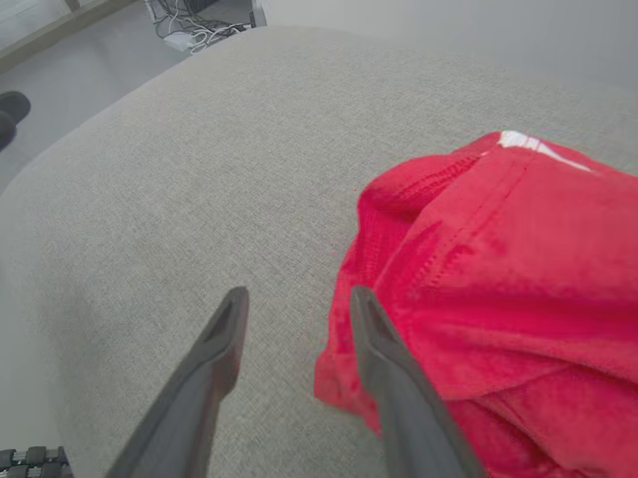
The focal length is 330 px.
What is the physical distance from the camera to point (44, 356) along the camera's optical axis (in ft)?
0.726

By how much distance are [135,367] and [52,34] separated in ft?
9.921

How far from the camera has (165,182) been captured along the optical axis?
0.921 feet

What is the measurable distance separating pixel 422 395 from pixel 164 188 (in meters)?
0.270

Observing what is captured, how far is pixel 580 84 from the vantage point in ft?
0.936

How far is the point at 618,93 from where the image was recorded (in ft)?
0.896

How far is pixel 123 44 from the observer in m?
2.042

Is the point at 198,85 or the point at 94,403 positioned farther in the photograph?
the point at 198,85

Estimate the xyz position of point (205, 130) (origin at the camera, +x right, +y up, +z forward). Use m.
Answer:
(-0.112, 0.106, 0.320)

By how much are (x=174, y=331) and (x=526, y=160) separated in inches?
7.93

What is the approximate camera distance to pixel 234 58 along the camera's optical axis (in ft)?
1.428

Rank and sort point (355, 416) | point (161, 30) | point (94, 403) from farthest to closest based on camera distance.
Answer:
point (161, 30)
point (94, 403)
point (355, 416)

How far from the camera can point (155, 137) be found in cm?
33.7

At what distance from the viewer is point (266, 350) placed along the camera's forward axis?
0.568 feet

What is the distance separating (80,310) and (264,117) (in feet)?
0.750

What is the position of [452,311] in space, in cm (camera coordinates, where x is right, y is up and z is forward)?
(4.7, -2.6, 11.8)

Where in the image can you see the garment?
(531, 265)

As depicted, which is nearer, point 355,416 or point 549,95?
point 355,416
